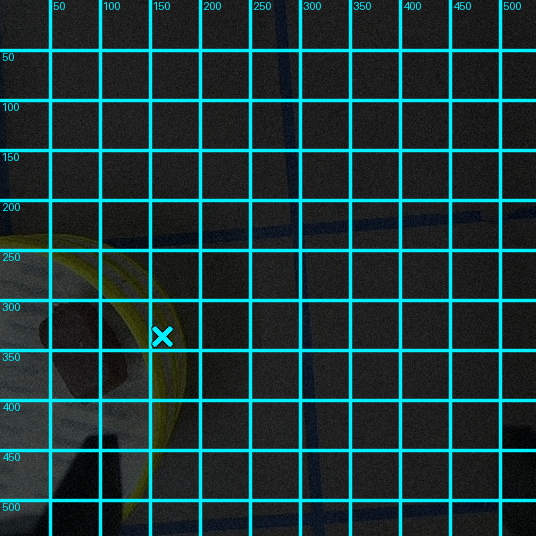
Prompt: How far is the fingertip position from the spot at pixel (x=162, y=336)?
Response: Approximately 290 mm.

